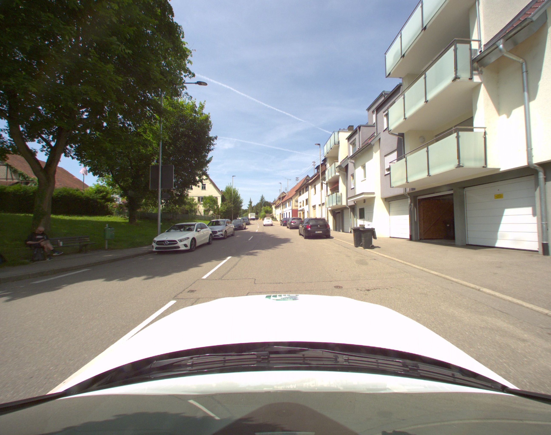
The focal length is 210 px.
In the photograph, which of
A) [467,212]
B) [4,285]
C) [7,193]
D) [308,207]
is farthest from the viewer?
[308,207]

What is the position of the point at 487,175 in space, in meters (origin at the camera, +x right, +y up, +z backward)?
(7.21, 1.40, -7.13)

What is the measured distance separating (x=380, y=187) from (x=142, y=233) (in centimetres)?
1624

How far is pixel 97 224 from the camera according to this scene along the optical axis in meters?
15.2

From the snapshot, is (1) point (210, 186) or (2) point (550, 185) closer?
(2) point (550, 185)

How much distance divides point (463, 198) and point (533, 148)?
2.77 metres

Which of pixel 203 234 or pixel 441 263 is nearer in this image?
pixel 441 263

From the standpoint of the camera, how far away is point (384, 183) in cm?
1286

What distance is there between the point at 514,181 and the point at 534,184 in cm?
76

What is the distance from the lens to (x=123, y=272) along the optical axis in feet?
20.4

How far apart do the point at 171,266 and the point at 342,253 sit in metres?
6.29

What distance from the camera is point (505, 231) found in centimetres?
691

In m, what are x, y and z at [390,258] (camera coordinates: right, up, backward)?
(3.82, -1.44, -7.11)

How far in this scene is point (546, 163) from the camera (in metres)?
5.65

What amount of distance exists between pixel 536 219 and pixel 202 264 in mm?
10145

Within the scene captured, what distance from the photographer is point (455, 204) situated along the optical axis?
840 cm

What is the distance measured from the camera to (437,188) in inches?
364

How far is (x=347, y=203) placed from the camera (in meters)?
18.5

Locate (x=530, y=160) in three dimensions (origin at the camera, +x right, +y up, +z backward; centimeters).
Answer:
(699, 154, -574)

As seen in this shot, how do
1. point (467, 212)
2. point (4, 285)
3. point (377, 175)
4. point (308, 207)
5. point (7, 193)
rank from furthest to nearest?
point (308, 207) > point (7, 193) > point (377, 175) > point (467, 212) > point (4, 285)

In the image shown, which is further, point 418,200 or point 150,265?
point 418,200

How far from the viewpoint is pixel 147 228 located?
1700 cm

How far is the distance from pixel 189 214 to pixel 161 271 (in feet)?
70.5
